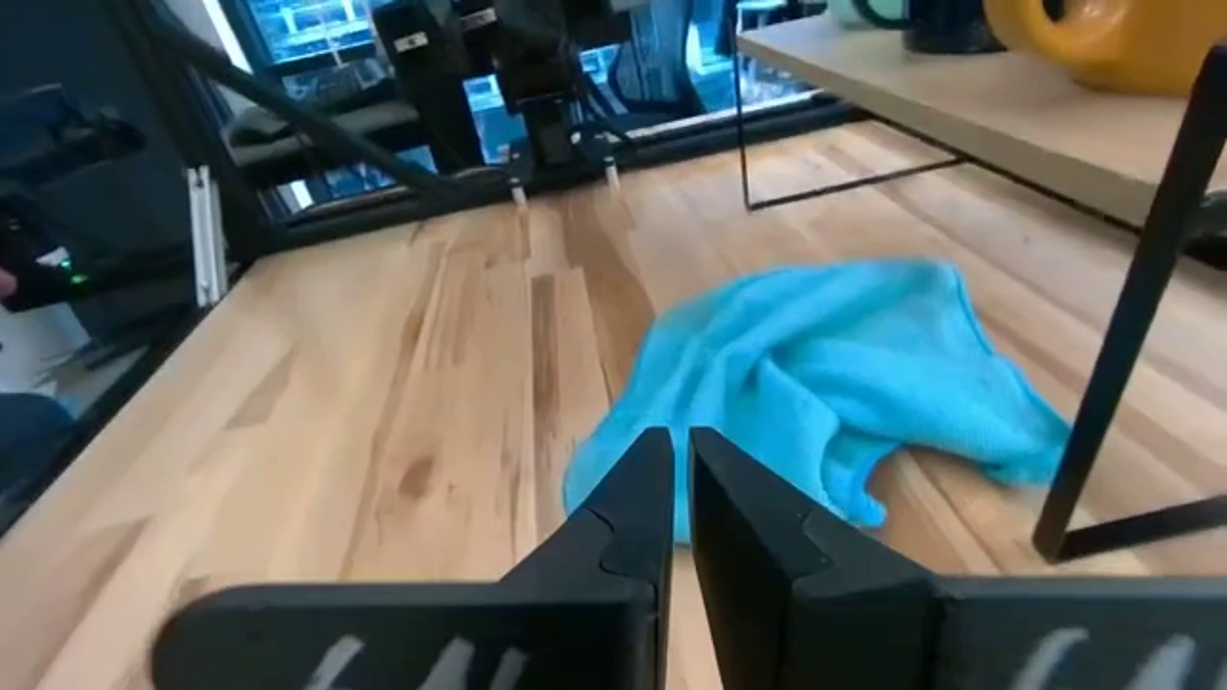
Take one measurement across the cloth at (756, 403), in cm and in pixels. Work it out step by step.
True size: about 21.1 cm
Edge pixels: (603, 418), (1027, 379)
Apparent size = sqrt((1027 - 603)^2 + (418 - 379)^2) = 426 px
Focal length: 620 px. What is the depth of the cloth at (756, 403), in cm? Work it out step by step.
Distance = focal length * true size / apparent size = 620 * 21.1 / 426 = 30.7 cm
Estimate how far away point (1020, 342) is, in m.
0.342
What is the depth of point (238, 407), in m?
0.439
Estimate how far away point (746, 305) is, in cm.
35.5
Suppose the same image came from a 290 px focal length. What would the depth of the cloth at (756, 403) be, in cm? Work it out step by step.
Distance = focal length * true size / apparent size = 290 * 21.1 / 426 = 14.4 cm
